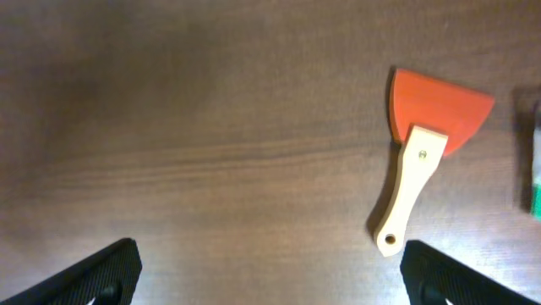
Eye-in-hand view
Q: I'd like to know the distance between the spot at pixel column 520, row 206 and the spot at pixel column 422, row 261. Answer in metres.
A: approximately 0.276 metres
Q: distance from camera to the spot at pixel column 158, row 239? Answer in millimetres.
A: approximately 323 millimetres
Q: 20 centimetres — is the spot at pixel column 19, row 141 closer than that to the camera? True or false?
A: false
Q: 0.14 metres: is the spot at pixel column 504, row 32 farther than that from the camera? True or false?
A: true
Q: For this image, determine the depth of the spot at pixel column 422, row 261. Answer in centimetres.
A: approximately 8.2 centimetres
